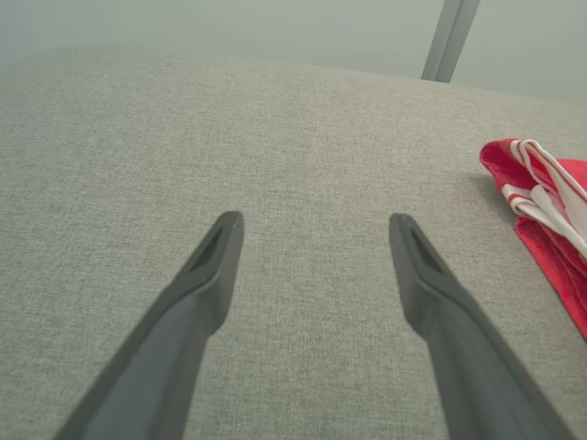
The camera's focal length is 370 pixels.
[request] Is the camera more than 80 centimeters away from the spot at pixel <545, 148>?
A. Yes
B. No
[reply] B.
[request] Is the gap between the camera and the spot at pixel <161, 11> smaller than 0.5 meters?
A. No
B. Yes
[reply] A.
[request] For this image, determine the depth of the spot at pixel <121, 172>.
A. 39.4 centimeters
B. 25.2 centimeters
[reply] B.
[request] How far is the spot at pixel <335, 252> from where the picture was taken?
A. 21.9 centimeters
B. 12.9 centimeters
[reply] A.
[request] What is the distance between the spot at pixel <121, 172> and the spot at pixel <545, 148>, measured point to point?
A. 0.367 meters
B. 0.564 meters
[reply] A.
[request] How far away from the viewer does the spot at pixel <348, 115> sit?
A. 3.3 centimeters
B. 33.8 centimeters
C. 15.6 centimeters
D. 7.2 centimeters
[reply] B.
